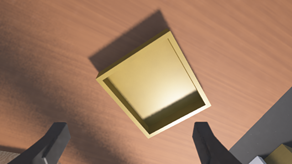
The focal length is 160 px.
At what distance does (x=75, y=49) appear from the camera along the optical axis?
0.208 m

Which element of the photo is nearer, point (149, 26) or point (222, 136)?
point (149, 26)

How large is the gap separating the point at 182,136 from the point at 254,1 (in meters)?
0.224

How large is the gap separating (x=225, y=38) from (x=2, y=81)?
0.302m

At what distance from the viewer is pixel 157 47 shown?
8.33 inches

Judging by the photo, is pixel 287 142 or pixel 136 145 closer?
pixel 136 145

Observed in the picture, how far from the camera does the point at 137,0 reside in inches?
7.43

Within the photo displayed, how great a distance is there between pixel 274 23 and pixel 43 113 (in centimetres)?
34.6

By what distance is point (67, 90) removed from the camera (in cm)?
23.4

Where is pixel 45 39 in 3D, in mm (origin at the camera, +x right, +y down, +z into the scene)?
(-123, -53, 201)

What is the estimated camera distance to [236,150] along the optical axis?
1.349 metres

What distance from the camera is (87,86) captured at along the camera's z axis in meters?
0.233

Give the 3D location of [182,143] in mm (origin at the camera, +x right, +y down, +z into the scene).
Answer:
(67, 111, 297)

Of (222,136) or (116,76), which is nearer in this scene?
(116,76)

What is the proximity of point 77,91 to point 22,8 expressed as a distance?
116 millimetres

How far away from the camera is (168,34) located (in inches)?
7.40

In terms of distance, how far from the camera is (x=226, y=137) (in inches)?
11.74
